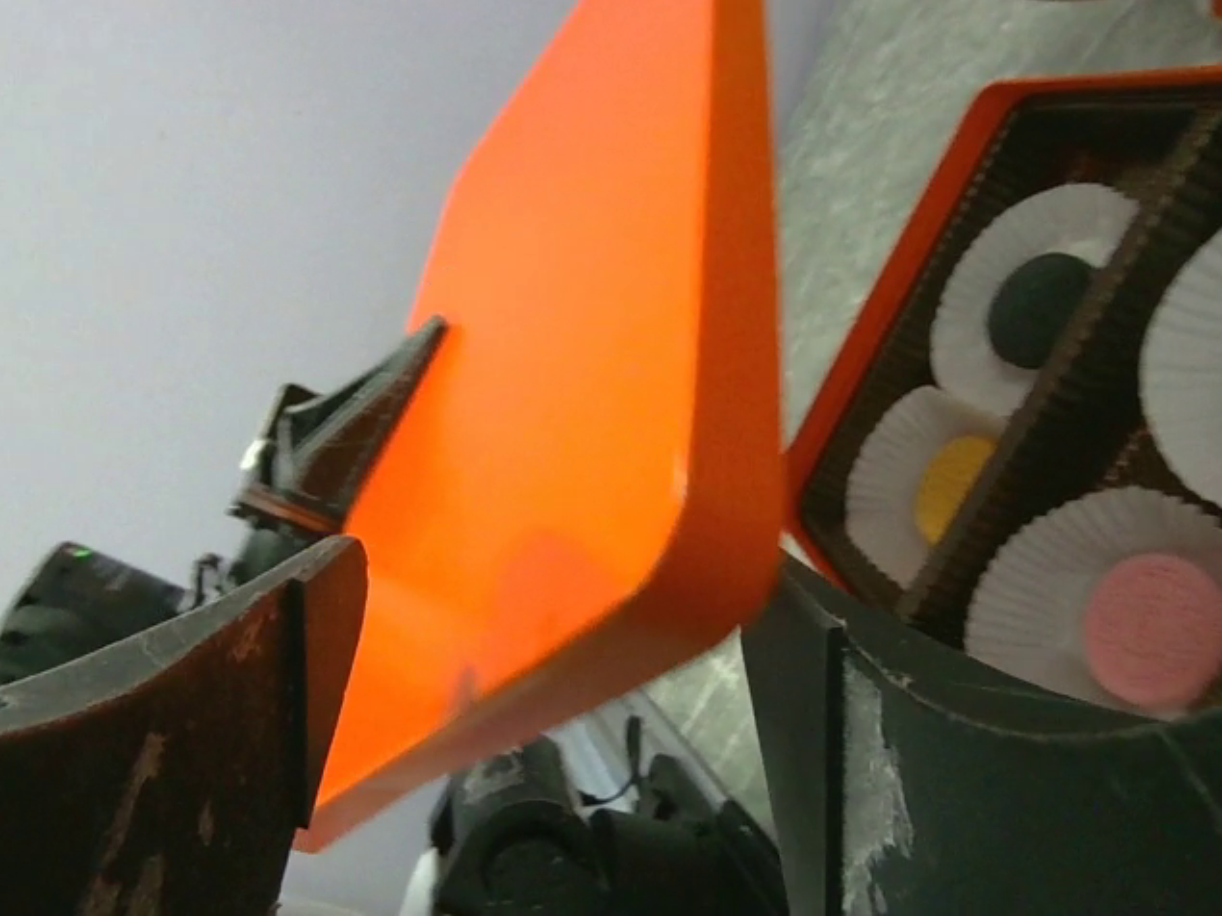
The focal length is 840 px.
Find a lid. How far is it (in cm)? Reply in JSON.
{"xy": [566, 516], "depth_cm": 13.3}
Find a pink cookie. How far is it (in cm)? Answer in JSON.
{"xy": [1161, 637], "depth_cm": 23.6}
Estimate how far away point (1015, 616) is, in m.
0.274
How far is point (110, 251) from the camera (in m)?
0.608
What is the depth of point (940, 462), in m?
0.349
